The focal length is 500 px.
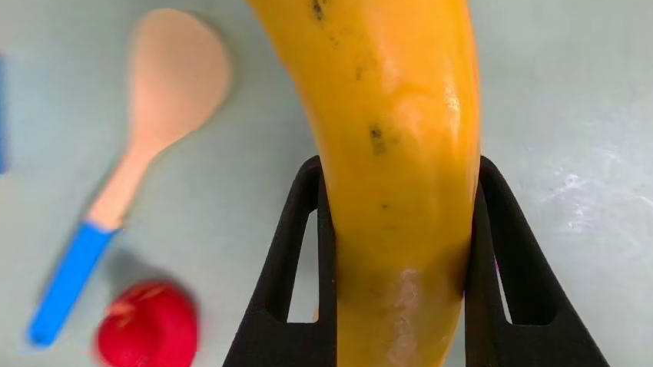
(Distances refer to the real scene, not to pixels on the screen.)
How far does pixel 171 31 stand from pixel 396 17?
0.14 meters

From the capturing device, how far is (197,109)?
0.661ft

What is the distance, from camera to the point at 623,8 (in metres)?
0.17

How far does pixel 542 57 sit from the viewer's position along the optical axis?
0.18 m

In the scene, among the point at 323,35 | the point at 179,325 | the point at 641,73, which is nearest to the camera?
the point at 323,35

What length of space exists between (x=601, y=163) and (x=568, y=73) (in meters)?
0.04

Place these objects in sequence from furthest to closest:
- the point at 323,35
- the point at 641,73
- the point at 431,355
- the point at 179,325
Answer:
the point at 179,325
the point at 641,73
the point at 431,355
the point at 323,35

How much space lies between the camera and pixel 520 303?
0.306 ft

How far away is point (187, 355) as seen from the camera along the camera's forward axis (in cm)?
22.8

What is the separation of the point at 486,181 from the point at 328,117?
45 millimetres

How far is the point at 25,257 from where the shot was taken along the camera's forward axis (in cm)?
25.1

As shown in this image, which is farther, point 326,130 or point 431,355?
point 431,355

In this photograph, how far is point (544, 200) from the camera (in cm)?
19.6

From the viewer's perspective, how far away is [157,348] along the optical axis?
0.22 meters

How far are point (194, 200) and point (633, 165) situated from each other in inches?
7.11

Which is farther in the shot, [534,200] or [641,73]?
[534,200]

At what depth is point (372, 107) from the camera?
0.08 meters

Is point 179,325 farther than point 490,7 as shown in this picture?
Yes

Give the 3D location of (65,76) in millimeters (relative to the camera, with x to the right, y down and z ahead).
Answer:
(-110, -45, 215)

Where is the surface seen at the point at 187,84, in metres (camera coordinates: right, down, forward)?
(-0.054, -0.039, 0.198)

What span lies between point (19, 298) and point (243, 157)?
0.490ft

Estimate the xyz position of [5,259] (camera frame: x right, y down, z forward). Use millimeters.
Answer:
(-160, 38, 253)

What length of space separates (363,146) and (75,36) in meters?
0.17
